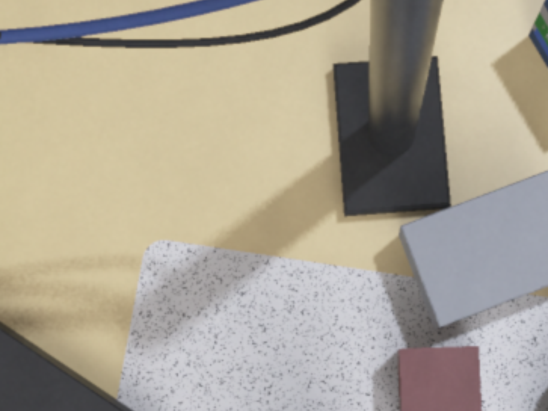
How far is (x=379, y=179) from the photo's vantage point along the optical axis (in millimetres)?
703

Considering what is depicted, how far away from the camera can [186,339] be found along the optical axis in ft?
2.340

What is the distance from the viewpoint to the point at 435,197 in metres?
0.699

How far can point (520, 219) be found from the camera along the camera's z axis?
26.12 inches

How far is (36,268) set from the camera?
726mm

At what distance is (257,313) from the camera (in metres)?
0.712

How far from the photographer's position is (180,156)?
72.9 cm

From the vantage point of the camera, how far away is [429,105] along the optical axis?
2.319ft
